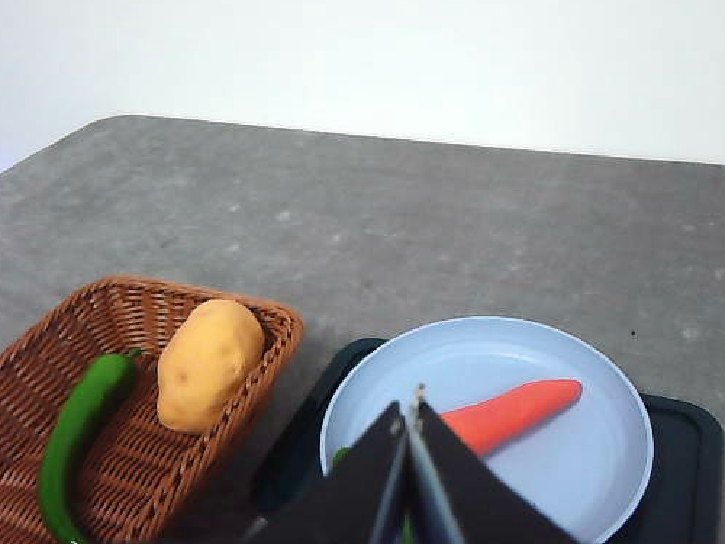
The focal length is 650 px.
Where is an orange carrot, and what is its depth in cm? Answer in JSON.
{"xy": [487, 424], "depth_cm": 39.8}
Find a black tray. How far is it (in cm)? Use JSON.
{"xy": [674, 515], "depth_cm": 37.1}
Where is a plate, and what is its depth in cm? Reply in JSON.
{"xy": [580, 467], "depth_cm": 39.8}
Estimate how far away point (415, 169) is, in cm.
75.7
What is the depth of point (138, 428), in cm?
45.8
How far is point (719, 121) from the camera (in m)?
0.667
